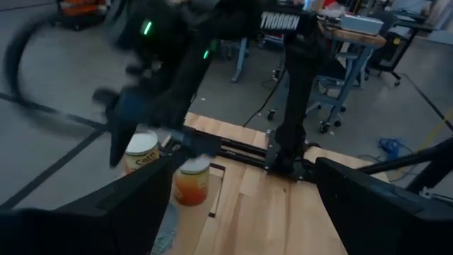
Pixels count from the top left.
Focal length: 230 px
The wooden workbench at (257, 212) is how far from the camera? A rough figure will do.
That's 61 cm.

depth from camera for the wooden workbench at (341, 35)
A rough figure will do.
Approximately 187 cm.

